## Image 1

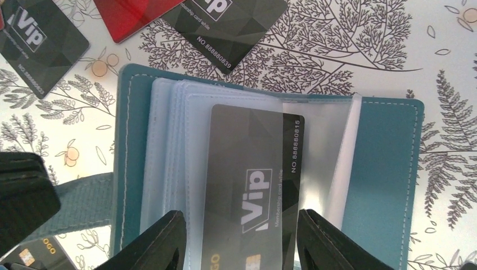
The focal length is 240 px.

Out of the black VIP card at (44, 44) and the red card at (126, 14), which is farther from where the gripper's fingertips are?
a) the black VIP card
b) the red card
a) the black VIP card
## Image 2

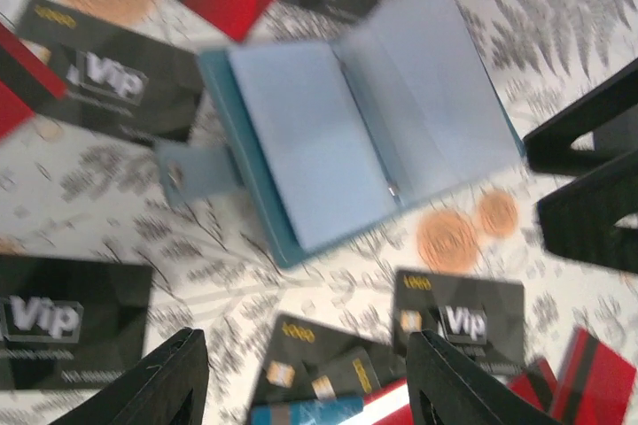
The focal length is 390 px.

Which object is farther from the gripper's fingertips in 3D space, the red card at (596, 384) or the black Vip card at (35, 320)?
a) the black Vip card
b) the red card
b) the red card
